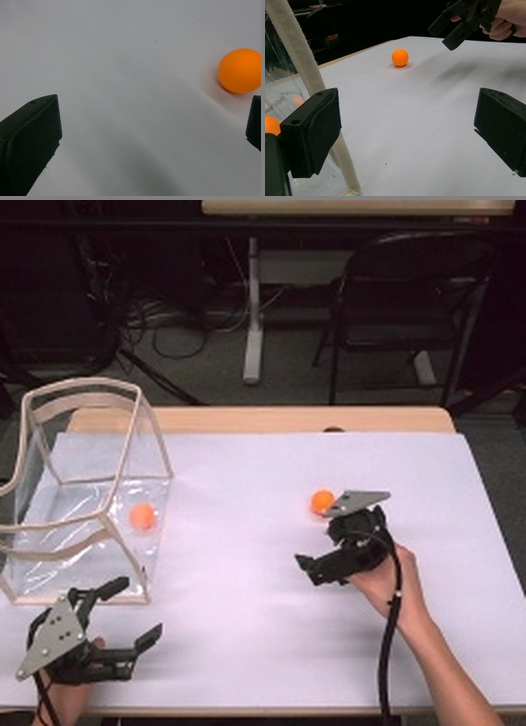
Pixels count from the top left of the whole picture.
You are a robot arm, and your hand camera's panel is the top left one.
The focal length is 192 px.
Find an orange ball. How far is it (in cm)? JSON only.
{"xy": [243, 70], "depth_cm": 15.6}
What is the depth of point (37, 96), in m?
0.177
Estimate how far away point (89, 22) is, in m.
0.224
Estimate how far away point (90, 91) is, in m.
0.181
